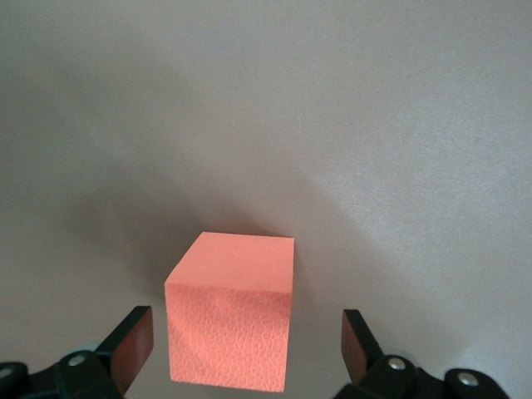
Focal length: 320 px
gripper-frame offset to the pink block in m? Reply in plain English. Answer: Estimate: 0.008 m to the left, 0.023 m up and 0.014 m back.
